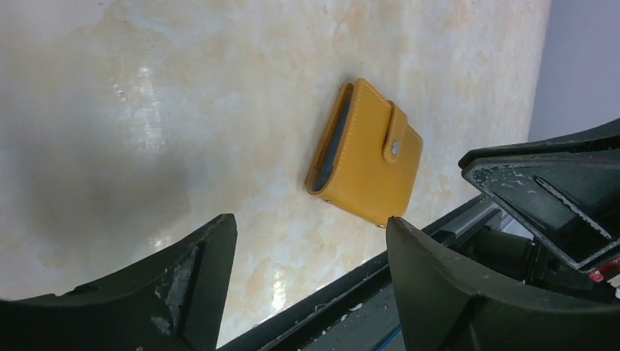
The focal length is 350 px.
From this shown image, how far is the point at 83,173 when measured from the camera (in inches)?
4.84

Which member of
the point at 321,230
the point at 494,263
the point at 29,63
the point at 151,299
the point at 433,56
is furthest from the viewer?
the point at 494,263

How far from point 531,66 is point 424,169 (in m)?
0.387

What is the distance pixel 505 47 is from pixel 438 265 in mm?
462

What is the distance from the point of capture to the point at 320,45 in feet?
0.656

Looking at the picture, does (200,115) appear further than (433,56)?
No

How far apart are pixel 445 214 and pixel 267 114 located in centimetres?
28.9

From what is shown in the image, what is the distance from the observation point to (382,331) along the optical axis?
0.325 meters

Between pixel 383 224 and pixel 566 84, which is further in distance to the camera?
pixel 566 84

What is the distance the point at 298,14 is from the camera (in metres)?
0.183

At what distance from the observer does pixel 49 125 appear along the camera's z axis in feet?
0.371

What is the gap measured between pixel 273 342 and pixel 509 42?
1.520 ft

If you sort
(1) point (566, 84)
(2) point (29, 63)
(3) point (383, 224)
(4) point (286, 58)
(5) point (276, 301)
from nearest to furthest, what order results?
1. (2) point (29, 63)
2. (4) point (286, 58)
3. (5) point (276, 301)
4. (3) point (383, 224)
5. (1) point (566, 84)

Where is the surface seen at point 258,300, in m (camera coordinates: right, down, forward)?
(-0.029, 0.071, 0.200)

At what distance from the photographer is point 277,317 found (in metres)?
0.218

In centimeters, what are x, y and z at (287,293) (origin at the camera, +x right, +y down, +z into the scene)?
(-1.4, 7.3, 21.8)

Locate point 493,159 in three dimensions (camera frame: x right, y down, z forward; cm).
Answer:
(9.9, -0.8, 19.1)

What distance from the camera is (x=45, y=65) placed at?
4.32 inches

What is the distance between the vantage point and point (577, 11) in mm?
605

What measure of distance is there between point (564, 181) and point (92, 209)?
22.2 centimetres

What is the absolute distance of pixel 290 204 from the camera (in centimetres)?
20.6

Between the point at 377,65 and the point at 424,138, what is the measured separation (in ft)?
0.342

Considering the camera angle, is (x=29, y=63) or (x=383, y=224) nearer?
(x=29, y=63)
